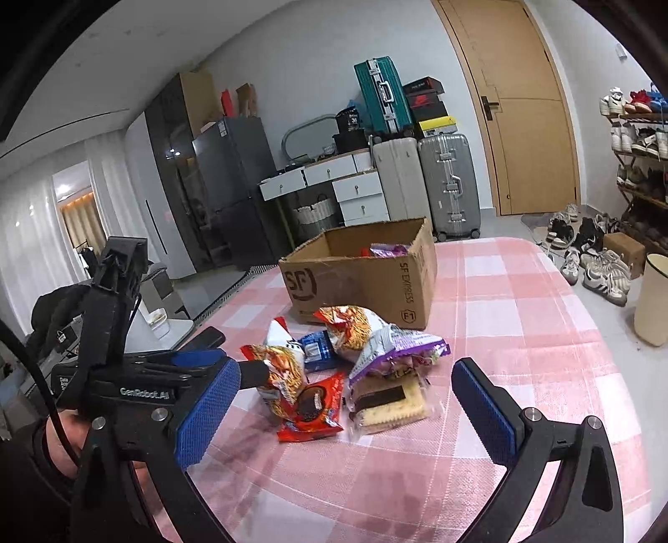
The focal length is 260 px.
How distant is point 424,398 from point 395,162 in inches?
65.19

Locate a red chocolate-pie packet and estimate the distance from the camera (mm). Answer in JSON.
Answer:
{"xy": [313, 405], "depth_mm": 209}

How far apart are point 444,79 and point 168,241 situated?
10.933ft

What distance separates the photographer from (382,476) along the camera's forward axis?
0.514ft

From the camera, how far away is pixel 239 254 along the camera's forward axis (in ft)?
7.337

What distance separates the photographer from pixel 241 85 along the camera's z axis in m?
1.769

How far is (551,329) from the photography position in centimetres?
22.5

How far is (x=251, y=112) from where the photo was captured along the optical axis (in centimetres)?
183.7

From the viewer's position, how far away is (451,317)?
0.999 ft

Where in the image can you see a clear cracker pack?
(388, 405)

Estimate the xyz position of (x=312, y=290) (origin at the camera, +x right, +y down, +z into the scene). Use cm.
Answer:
(-4.5, 0.4, 34.3)

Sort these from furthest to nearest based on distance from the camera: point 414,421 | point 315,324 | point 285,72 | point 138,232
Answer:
point 138,232
point 285,72
point 315,324
point 414,421

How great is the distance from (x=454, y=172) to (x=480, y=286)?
1.437 meters

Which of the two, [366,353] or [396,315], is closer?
[366,353]

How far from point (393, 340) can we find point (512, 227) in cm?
200.8

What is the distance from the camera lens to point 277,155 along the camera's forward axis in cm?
209.3

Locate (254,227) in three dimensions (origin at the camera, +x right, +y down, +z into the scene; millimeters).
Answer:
(-769, -507, 2026)

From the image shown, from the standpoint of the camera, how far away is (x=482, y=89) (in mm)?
1424

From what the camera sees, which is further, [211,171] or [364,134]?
[211,171]
